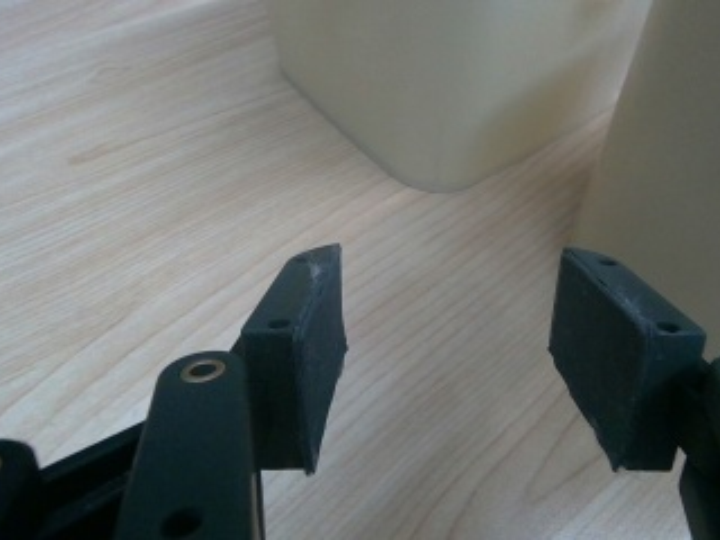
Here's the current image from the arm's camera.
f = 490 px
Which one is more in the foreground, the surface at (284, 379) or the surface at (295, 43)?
surface at (284, 379)
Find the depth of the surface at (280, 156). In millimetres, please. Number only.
226
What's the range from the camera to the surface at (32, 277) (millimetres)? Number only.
192
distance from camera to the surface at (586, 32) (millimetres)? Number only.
179
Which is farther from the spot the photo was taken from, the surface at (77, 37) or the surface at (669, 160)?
surface at (77, 37)
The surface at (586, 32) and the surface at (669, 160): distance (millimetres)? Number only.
78
